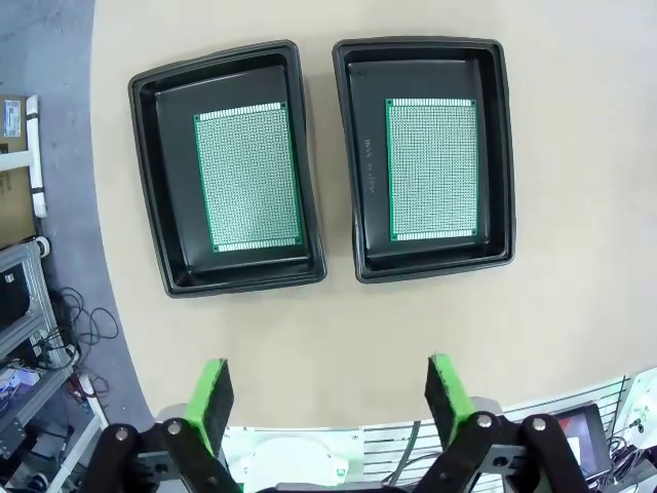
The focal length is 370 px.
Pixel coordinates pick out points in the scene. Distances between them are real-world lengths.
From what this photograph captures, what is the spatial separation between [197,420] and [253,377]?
10.65 inches

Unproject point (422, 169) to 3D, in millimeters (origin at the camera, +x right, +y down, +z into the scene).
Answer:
(79, -68, 298)

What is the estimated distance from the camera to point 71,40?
38.32 inches

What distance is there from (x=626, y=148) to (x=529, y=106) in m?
0.139

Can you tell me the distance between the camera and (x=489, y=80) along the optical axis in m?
0.260

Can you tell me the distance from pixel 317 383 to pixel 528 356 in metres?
0.234

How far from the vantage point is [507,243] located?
0.291m

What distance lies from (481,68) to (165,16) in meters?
0.276

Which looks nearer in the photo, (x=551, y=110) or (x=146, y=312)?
(x=551, y=110)

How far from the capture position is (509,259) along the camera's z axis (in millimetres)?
291

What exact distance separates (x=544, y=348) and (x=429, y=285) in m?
0.171

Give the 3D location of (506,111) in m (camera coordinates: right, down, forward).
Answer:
(0.141, -0.111, 0.256)

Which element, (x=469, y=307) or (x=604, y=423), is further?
(x=604, y=423)

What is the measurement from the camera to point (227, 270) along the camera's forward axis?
31.9cm

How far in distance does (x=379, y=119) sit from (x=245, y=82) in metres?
0.113

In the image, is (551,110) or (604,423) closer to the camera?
(551,110)

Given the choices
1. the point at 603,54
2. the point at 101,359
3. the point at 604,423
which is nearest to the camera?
the point at 603,54

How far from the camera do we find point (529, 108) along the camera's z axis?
283mm

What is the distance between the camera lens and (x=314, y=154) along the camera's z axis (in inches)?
11.63

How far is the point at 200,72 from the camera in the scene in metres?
0.256

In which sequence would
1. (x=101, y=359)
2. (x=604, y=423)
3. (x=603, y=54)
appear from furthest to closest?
(x=101, y=359) → (x=604, y=423) → (x=603, y=54)

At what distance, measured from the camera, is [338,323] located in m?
0.340

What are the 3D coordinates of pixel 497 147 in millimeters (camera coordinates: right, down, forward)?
(139, -86, 276)
